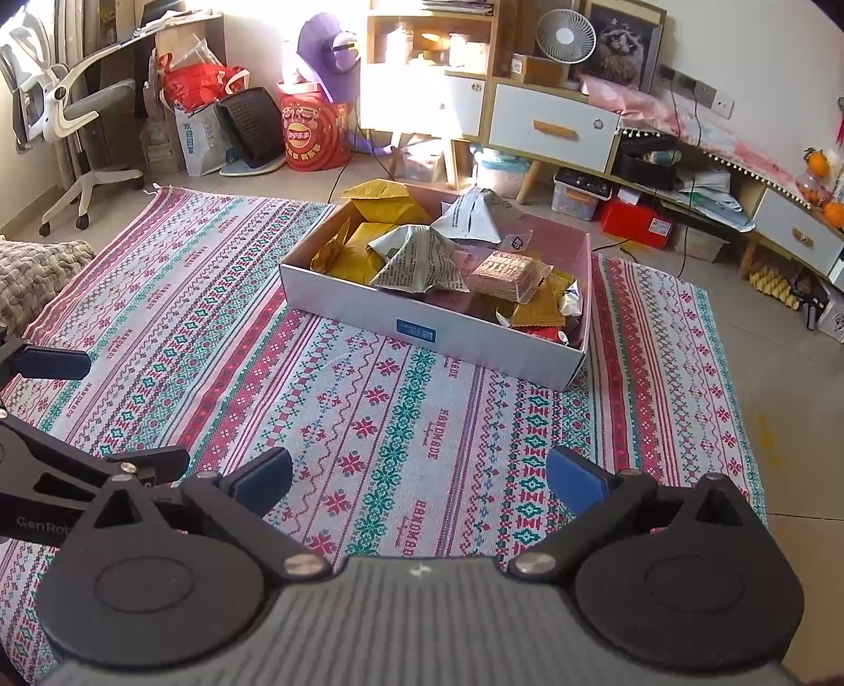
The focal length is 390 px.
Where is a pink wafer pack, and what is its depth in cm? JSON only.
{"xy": [504, 272], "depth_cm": 28.6}
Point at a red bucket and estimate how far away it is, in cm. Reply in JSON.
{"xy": [312, 137], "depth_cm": 120.6}
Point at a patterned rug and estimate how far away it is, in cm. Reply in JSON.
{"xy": [422, 422], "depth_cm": 27.0}
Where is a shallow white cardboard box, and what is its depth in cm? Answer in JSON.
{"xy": [359, 306], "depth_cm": 30.8}
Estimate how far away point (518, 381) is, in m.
0.301
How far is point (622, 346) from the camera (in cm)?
33.5
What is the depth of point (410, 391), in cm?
28.8
